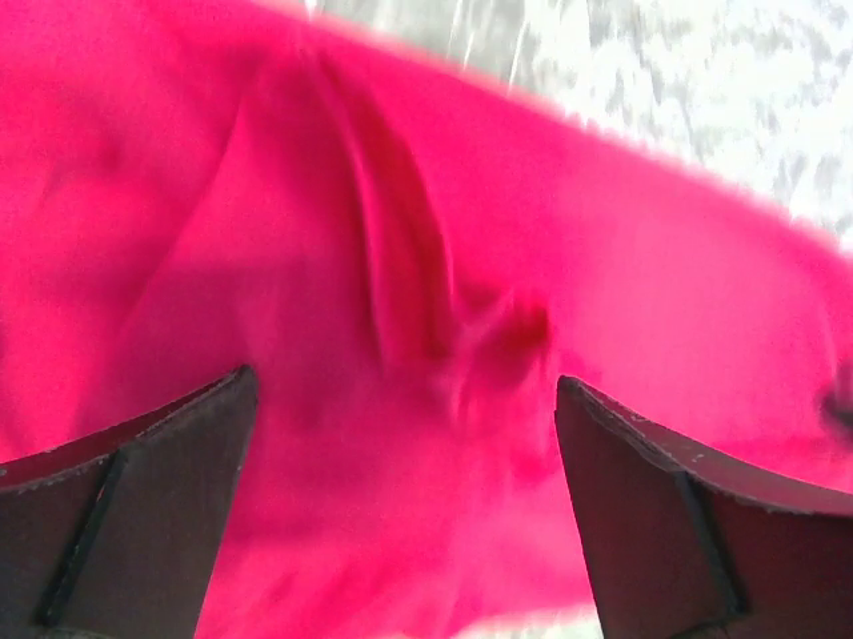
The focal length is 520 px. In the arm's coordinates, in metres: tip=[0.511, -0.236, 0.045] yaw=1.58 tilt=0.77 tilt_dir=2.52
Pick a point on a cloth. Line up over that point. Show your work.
Cloth: at (241, 185)
Going straight down, the gripper lands at: (368, 357)
Error right in the image ≈ -0.034 m
Error up in the image ≈ 0.055 m
Image right, in the arm's axes = (cos(yaw), sin(yaw)) = (cos(1.58), sin(1.58)) = (-0.009, 1.000)
Image up, in the arm's axes = (-sin(yaw), cos(yaw)) = (-1.000, -0.009)
Move = error right × image right + error up × image up = -0.034 × (-0.009, 1.000) + 0.055 × (-1.000, -0.009) = (-0.055, -0.034) m
New position = tip + move = (0.511, -0.236) + (-0.055, -0.034) = (0.456, -0.270) m
Length of the move = √((-0.055)² + (-0.034)²) = 0.065 m
Already lined up (within 0.02 m)? 0.065 ≥ 0.02, so no
